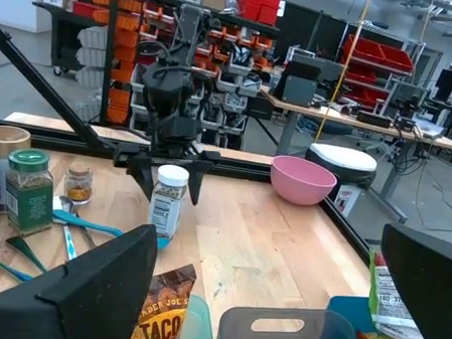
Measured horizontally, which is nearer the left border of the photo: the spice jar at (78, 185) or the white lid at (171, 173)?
The spice jar
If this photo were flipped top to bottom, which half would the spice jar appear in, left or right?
Left
